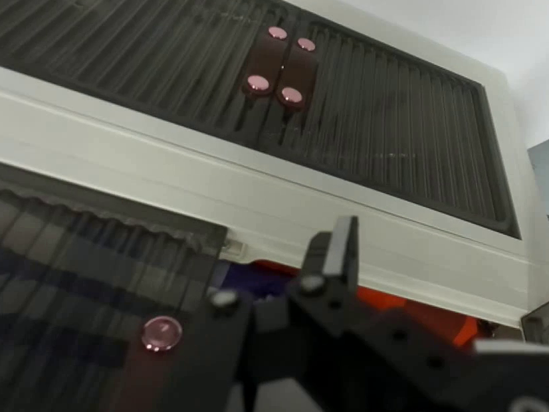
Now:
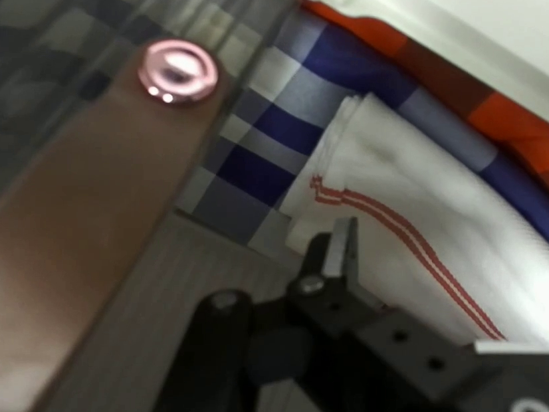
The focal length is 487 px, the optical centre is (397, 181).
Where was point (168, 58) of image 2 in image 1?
[154, 326]
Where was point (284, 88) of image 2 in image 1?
hidden
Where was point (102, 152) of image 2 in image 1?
[134, 386]
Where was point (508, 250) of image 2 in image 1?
hidden
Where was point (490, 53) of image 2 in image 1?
hidden
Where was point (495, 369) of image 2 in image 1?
on the gripper
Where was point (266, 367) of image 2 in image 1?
on the gripper
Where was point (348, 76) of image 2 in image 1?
[253, 288]
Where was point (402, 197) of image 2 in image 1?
hidden
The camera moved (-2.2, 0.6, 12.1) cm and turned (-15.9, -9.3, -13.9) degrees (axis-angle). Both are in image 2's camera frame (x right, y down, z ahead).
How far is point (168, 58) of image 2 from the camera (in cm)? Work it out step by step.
Match in image 1: (154, 326)
Lens distortion: small
Corrected for the turn = (154, 326) rotated by (15.9, 9.3, 13.9) degrees = (241, 136)
Parallax in y = 136 - 58 = 78 px
Pixels from centre = 136 - 181 = -45 px
Depth = (focal length * move down - pixels from centre * move ahead) / parallax = (487 * 0.6 - (-45) * 12.1) / 78 = (292.2 - (-544.5)) / 78 = 836.7 / 78 = 10.7 cm
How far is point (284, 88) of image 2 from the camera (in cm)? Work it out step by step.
Match in image 1: hidden, so can't triangulate
Estimated depth: about 21.6 cm
